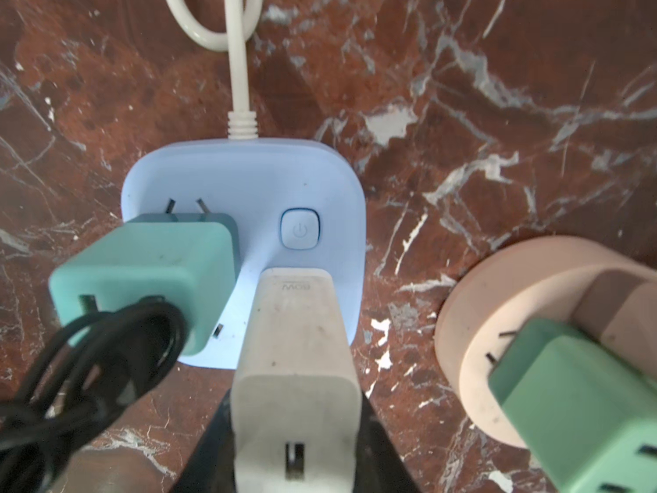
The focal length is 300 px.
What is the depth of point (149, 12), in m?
0.119
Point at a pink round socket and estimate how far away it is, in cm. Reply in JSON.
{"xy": [486, 294], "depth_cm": 13.6}
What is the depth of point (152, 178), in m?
0.111
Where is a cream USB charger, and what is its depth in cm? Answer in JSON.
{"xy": [293, 354], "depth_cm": 7.3}
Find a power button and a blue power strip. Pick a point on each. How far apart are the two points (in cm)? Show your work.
Power button: at (300, 230), depth: about 11.4 cm
Blue power strip: at (245, 180), depth: about 10.9 cm
Offset across the image: about 2.7 cm
Depth offset = 11.4 - 10.9 = 0.5 cm
Total distance = sqrt(offset across the image^2 + depth offset^2) = sqrt(2.7^2 + 0.5^2) = 2.7 cm
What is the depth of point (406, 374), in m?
0.177
